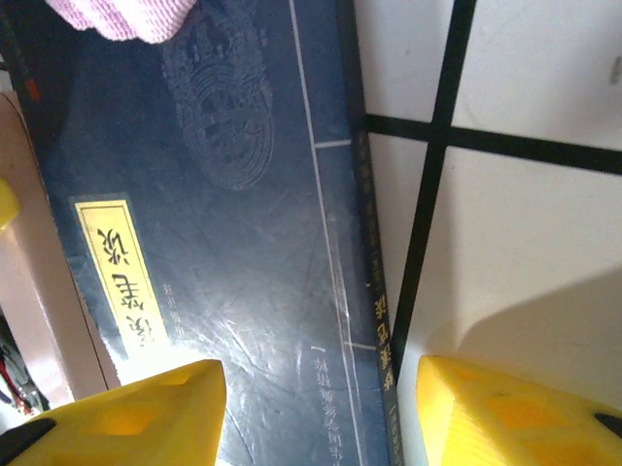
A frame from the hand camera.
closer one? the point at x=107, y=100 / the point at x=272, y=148 The point at x=272, y=148.
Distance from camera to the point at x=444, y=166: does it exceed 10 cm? Nope.
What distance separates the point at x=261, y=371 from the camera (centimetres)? 11.5 cm.
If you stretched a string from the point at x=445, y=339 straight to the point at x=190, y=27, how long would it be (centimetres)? 9.4 cm.
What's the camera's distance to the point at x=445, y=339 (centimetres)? 9.0 cm.
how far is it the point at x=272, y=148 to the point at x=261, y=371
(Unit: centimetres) 6.7 cm.
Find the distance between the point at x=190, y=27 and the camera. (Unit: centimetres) 8.8 cm.
